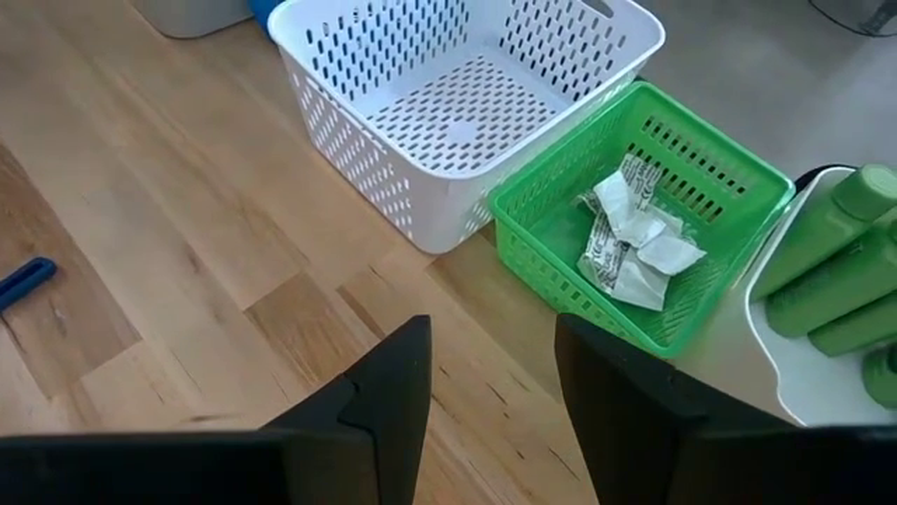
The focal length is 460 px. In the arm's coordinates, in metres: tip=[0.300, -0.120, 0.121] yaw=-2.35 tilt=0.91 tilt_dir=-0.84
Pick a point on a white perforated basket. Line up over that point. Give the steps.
White perforated basket: at (366, 84)
Going straight down, the gripper lands at: (457, 432)
Error right in the picture: about -0.067 m
Error up in the picture: about 0.221 m
Picture right, in the arm's axes = (cos(yaw), sin(yaw)) = (cos(-2.35), sin(-2.35)) = (-0.703, -0.711)
Picture up, in the arm's axes = (-sin(yaw), cos(yaw)) = (0.711, -0.703)
Move = error right * picture right + error up * picture up = -0.067 * (-0.703, -0.711) + 0.221 * (0.711, -0.703) = (0.204, -0.108) m
Goal = tip + move = (0.300, -0.120) + (0.204, -0.108) = (0.504, -0.228) m
Distance to move = sqrt(0.204^2 + (-0.108)^2) = 0.231 m
Lined up before moving (within 0.02 m)? 0.231 >= 0.02, so no
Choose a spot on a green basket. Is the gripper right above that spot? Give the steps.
Green basket: at (729, 174)
Going straight down, the gripper lands at: (457, 432)
Error right in the picture: about 0.166 m
Error up in the picture: about 0.147 m
Picture right, in the arm's axes = (cos(yaw), sin(yaw)) = (cos(-2.35), sin(-2.35)) = (-0.703, -0.711)
Picture up, in the arm's axes = (-sin(yaw), cos(yaw)) = (0.711, -0.703)
Move = error right * picture right + error up * picture up = 0.166 * (-0.703, -0.711) + 0.147 * (0.711, -0.703) = (-0.012, -0.221) m
Goal = tip + move = (0.300, -0.120) + (-0.012, -0.221) = (0.288, -0.341) m
Distance to move = sqrt((-0.012)^2 + (-0.221)^2) = 0.221 m
Lined up (within 0.02 m)? 0.221 >= 0.02, so no
